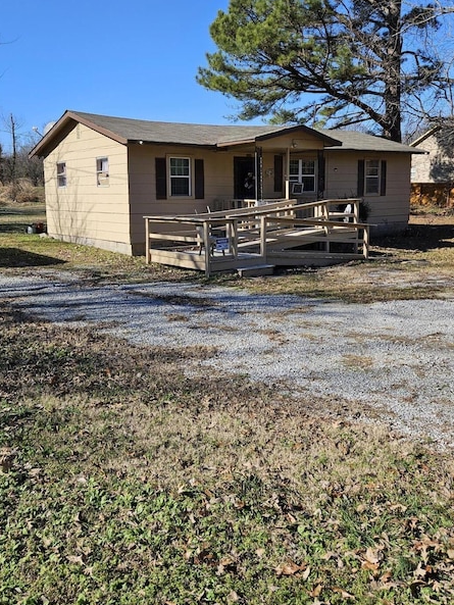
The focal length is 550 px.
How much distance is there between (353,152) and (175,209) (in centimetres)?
704

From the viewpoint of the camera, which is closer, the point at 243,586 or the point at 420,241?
the point at 243,586

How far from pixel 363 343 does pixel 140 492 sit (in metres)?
3.77

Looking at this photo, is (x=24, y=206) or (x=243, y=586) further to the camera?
(x=24, y=206)

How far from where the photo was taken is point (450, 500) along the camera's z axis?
3.12m

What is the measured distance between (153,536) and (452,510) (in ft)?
5.16

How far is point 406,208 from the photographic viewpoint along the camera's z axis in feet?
66.0

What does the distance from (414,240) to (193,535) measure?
16.8m

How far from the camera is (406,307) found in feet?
27.1

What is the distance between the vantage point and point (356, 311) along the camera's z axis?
7.93 m

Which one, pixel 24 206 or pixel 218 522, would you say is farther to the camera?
pixel 24 206

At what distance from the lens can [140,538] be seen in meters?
2.77

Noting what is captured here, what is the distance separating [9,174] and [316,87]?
31737mm

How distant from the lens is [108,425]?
3990 mm

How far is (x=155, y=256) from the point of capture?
40.7ft

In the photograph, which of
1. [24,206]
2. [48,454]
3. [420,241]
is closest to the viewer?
[48,454]

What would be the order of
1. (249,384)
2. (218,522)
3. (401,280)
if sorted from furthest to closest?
(401,280)
(249,384)
(218,522)

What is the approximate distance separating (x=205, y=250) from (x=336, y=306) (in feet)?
11.1

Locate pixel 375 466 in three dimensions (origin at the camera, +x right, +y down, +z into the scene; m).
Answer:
(0.90, 0.99, 3.46)

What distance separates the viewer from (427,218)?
85.8ft

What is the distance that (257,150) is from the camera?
1416 centimetres

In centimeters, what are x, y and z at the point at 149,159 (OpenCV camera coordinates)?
(-192, -354, 1347)

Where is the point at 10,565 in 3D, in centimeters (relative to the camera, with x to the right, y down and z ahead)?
(-99, 120, 256)
